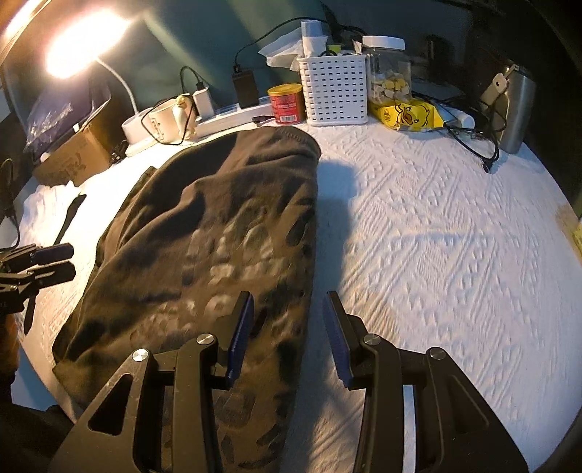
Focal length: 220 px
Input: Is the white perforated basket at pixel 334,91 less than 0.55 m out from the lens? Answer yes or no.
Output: yes
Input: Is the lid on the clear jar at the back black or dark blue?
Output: Neither, it's white
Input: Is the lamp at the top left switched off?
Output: No, the lamp is on and glowing brightly.
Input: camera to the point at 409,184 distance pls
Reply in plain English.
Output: About 0.212 m.
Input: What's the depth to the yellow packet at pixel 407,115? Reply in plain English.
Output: Maybe 0.257 m.
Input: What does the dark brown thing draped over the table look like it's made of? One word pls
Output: Fabric
